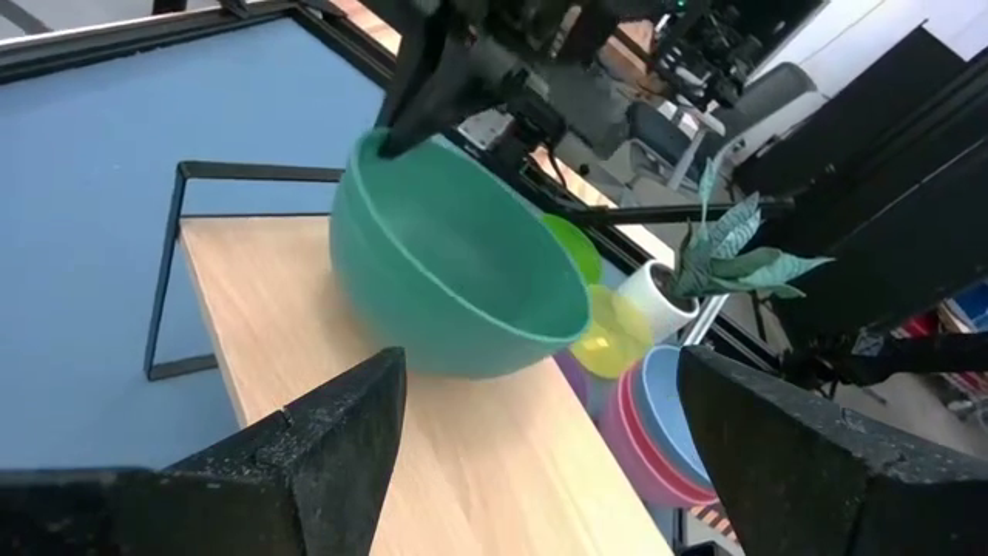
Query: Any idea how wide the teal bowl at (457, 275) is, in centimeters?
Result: 12.3
